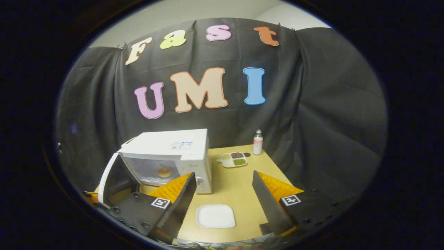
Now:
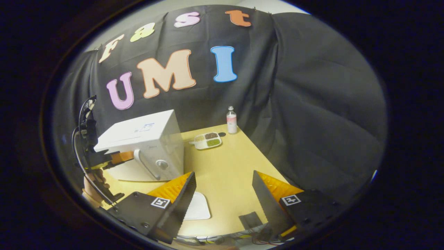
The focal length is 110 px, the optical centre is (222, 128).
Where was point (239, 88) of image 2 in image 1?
[266, 112]
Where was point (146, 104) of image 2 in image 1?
[176, 117]
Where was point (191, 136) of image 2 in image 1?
[218, 153]
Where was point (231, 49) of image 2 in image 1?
[262, 71]
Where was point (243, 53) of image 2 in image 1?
[272, 76]
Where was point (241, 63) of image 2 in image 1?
[270, 86]
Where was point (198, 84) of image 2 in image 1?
[229, 105]
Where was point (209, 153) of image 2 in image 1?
[235, 172]
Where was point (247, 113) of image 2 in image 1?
[271, 135]
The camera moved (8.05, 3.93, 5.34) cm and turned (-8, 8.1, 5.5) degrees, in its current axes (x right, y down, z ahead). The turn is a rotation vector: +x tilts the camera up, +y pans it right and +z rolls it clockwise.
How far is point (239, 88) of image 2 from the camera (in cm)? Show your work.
In image 1: (266, 112)
Lens distortion: too large to triangulate
Estimated depth ≈ 71.5 cm
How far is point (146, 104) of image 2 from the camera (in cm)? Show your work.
In image 1: (176, 117)
Lens distortion: too large to triangulate
Estimated depth ≈ 60.4 cm
